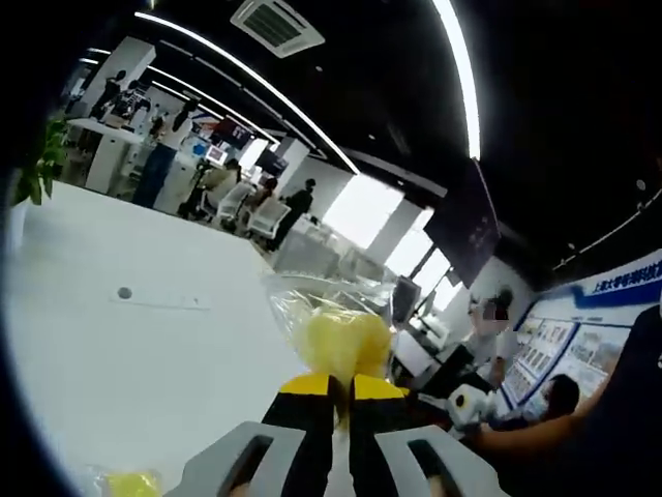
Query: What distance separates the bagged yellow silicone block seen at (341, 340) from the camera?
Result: 0.11 m.
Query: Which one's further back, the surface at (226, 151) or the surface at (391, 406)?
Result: the surface at (226, 151)
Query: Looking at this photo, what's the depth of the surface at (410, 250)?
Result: About 4.40 m.
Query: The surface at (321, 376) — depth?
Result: 0.10 m or so.
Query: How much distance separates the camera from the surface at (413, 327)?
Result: Approximately 1.53 m.
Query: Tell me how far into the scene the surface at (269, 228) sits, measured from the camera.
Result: About 2.88 m from the camera.
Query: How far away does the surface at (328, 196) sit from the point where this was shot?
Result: Somewhere near 5.35 m.
